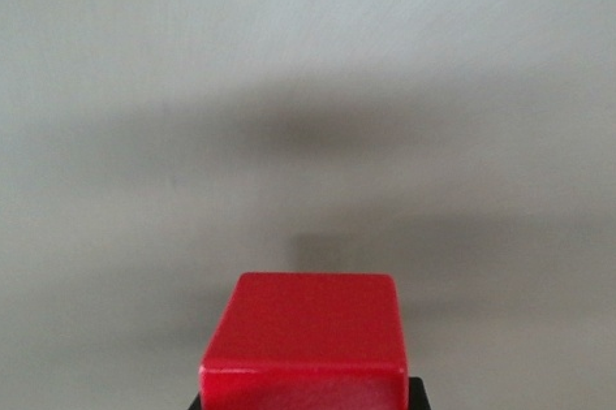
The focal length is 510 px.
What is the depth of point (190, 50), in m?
0.184
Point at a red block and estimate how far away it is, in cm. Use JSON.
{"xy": [305, 369], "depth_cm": 11.3}
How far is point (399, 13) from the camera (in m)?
0.181
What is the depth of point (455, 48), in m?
0.185
